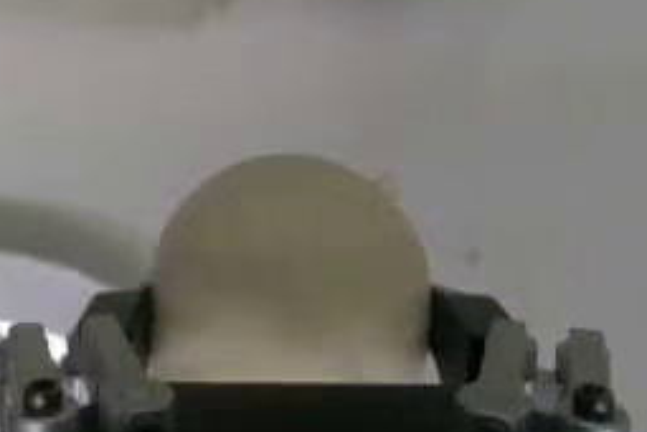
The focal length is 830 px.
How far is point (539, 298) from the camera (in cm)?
46.7
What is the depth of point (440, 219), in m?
0.466
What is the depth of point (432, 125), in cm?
47.3
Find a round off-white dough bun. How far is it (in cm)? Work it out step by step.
Location: (287, 280)
Endpoints: (154, 266), (426, 270)
Size in the image = √((426 - 154)² + (270 - 266)²) = 272 px
Real size ≈ 7.4 cm
Distance = focal length · real size / size in the image = 830 · 7.4 / 272 = 22.6 cm
